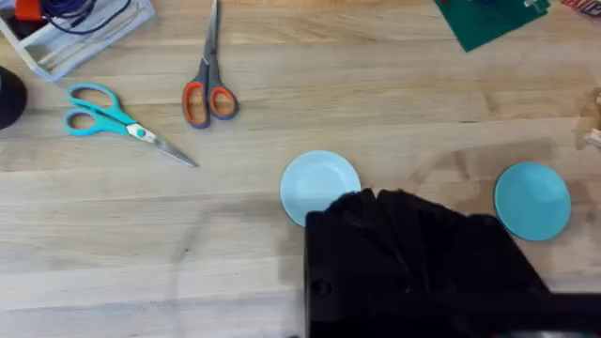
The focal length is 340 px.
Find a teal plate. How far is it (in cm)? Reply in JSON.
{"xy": [532, 199], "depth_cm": 50.5}
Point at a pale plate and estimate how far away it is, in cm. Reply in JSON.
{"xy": [317, 183], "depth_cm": 49.1}
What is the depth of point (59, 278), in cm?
45.6
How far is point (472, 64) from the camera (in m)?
0.540
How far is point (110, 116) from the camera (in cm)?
48.7
